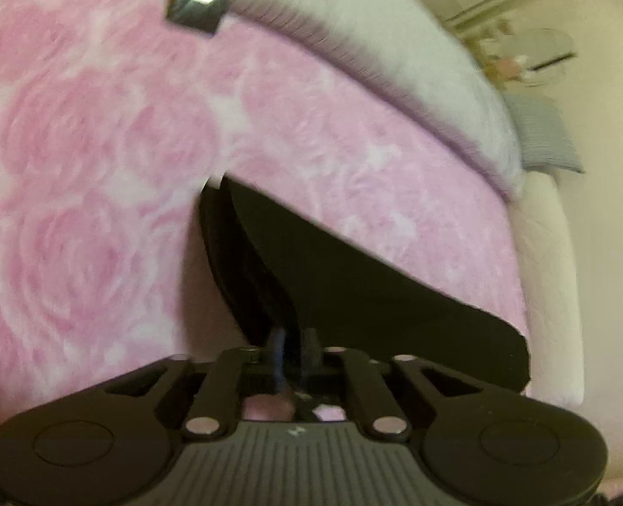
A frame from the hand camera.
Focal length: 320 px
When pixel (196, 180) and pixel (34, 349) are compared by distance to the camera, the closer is pixel (34, 349).
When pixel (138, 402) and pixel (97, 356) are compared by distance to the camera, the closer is pixel (138, 402).
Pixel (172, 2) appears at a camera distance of 28.4 cm.
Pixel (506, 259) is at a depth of 104.5 cm.
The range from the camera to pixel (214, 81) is 32.1 cm.
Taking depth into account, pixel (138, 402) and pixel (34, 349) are 18.5 cm apart.
